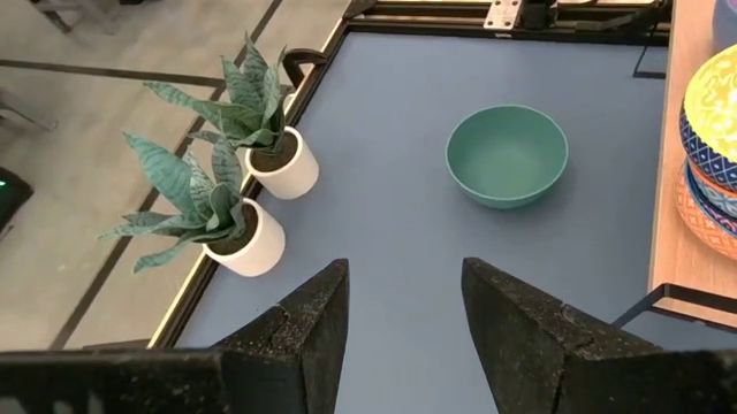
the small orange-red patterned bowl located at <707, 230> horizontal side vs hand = Right
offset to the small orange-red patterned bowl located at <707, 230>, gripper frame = Right by 234 mm / down by 50 mm / forward by 152 mm
